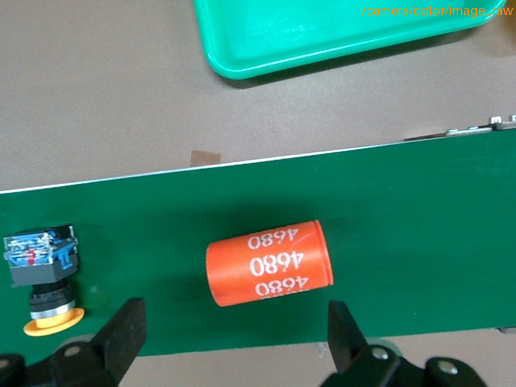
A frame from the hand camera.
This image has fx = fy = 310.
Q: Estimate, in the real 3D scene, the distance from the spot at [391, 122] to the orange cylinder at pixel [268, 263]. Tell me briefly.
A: Straight line: 0.190 m.
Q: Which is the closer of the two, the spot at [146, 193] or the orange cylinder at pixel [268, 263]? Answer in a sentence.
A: That's the orange cylinder at pixel [268, 263].
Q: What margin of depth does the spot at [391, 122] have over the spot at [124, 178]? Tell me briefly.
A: Approximately 0.053 m.
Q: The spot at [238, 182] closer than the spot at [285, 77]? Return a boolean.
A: True
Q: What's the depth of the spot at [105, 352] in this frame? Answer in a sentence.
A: I'd say 0.113 m.
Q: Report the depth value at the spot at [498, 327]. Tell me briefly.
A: 0.239 m.
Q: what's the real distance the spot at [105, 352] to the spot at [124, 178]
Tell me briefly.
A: 0.150 m or so.
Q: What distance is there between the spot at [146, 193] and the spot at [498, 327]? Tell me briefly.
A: Best guess: 0.290 m.
